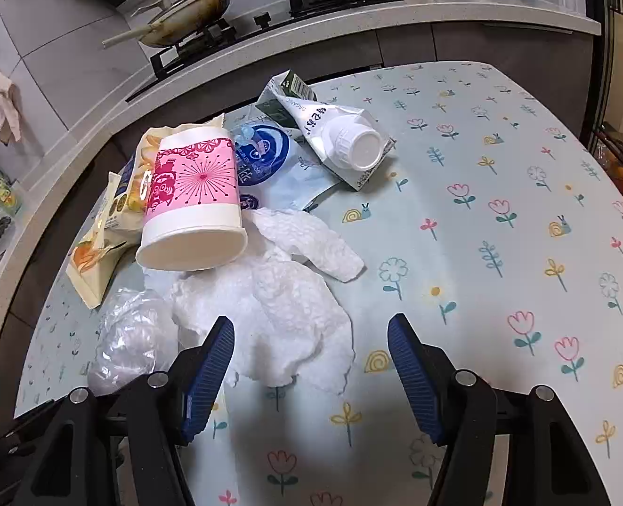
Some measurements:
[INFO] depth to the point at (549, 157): 16.6 centimetres
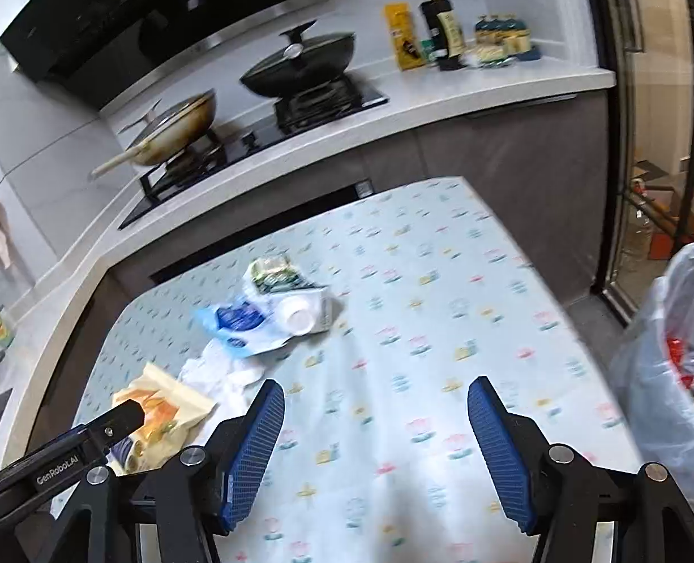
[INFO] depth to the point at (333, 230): 48.7 centimetres
